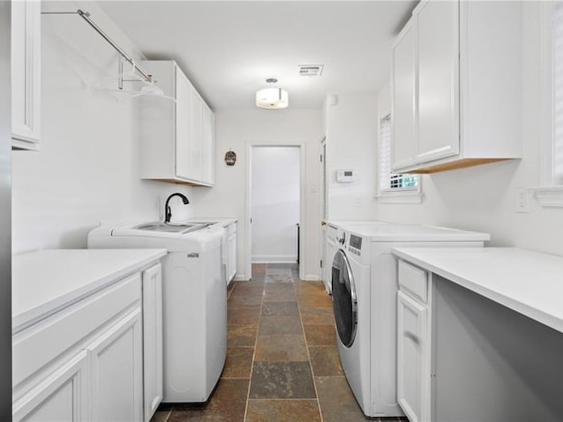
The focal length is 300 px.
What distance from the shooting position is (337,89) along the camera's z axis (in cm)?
353

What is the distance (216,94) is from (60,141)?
7.79 ft

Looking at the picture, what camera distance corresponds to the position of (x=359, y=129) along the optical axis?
3661 mm

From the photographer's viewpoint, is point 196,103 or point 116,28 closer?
point 116,28

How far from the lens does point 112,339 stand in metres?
1.11

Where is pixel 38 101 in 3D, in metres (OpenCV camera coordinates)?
(-0.83, -0.37, 1.03)

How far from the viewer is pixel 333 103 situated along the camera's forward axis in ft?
11.9

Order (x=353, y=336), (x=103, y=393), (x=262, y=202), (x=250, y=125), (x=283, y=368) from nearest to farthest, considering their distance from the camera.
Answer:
(x=103, y=393) → (x=353, y=336) → (x=283, y=368) → (x=250, y=125) → (x=262, y=202)

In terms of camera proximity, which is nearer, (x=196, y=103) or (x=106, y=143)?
(x=106, y=143)

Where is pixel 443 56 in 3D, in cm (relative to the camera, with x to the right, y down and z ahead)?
(84, -80, 157)

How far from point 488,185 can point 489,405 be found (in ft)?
3.59

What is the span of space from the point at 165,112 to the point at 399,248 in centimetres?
222

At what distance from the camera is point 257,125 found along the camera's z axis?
4372 millimetres

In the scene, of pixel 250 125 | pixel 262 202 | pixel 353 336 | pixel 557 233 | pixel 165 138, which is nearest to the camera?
pixel 557 233

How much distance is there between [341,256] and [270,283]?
243cm

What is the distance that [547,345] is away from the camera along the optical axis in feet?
3.86

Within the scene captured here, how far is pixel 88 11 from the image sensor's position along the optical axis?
189 centimetres

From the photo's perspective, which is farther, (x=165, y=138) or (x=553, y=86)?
(x=165, y=138)

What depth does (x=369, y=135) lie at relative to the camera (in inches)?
144

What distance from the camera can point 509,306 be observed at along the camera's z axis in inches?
29.9

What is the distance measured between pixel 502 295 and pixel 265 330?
2.19m

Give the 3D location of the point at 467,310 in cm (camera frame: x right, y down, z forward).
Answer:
(73, 39, 119)

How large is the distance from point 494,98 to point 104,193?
233 cm
